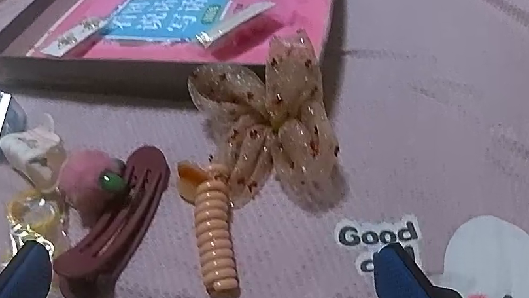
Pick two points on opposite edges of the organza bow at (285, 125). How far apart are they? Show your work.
Actual size ≈ 6.8 cm
Endpoints: (218, 147), (326, 113)
Size in the image = √((326 − 218)² + (147 − 113)²) = 113 px
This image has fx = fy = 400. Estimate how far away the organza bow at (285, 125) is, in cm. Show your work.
Depth = focal length × actual size ÷ size in the image = 400 × 6.8 ÷ 113 = 24.1 cm
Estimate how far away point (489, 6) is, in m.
0.319
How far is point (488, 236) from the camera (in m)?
0.181
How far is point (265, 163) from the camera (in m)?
0.235
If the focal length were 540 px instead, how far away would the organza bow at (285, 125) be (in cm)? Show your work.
Depth = focal length × actual size ÷ size in the image = 540 × 6.8 ÷ 113 = 32.5 cm
